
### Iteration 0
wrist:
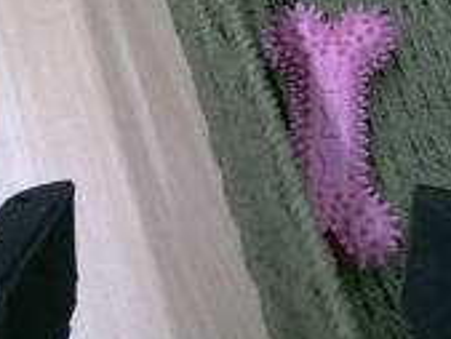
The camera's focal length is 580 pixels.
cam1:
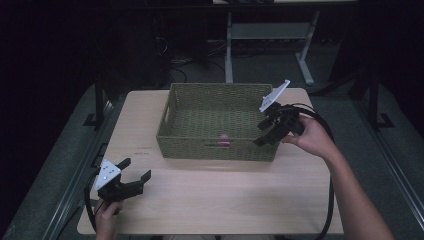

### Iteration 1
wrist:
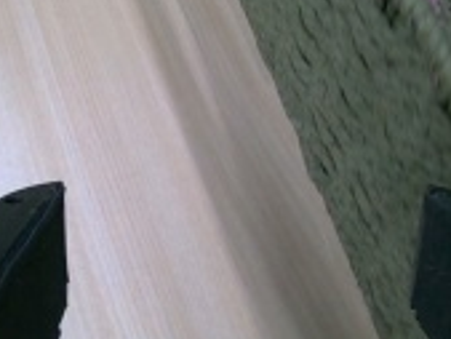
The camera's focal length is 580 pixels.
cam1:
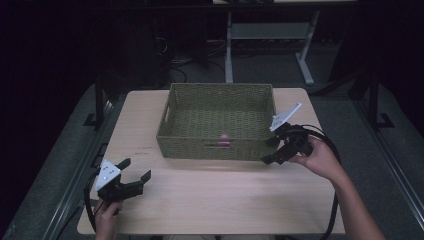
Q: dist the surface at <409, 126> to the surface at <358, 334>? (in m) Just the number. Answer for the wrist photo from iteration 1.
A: 0.110
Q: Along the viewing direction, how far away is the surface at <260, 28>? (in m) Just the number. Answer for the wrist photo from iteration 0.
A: 0.291
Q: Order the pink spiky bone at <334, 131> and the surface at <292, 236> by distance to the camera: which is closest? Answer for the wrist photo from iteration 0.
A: surface at <292, 236>
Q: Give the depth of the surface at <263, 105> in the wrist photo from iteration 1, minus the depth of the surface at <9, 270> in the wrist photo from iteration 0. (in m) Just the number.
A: 0.174
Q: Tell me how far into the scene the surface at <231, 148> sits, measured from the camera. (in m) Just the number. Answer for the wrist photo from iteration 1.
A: 0.240
